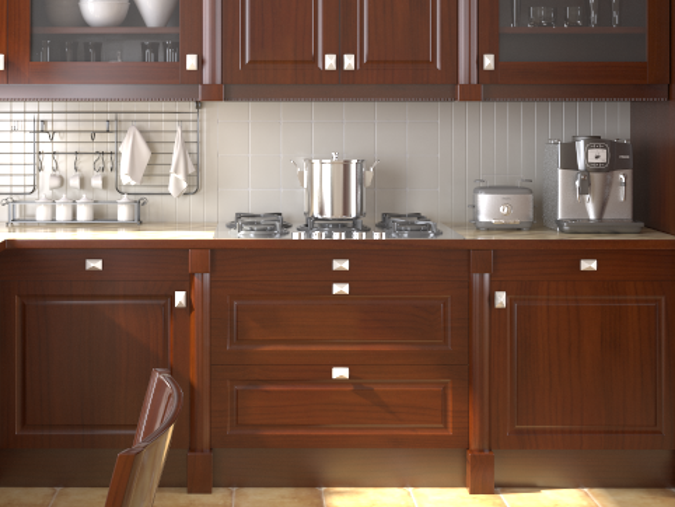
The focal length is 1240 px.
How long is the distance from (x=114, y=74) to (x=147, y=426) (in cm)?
284

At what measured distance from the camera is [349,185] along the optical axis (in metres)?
4.20

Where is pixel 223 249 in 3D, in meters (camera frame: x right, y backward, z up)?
(-0.37, -4.00, 0.01)

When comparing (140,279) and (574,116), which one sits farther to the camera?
(574,116)

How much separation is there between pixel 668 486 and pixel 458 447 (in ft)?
2.28

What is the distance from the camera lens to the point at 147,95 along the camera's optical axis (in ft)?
13.3

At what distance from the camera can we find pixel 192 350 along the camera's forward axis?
4.01 m

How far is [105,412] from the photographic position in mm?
4033

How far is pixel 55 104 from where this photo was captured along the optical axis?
447 centimetres

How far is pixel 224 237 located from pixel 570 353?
3.85 ft

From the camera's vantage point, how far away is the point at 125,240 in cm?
393

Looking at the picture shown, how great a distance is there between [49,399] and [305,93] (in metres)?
1.30

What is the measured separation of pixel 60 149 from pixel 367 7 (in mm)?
1278

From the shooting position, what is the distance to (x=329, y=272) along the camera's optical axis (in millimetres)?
4026

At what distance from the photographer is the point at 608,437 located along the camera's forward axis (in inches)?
163

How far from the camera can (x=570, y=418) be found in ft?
13.6

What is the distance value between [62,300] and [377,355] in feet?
3.38

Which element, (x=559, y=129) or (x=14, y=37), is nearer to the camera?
(x=14, y=37)

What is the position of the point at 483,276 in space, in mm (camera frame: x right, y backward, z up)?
(465, -4035, -69)

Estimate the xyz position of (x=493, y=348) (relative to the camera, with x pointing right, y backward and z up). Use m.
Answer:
(0.50, -4.09, -0.30)

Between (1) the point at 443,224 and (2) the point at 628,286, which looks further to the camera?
(1) the point at 443,224
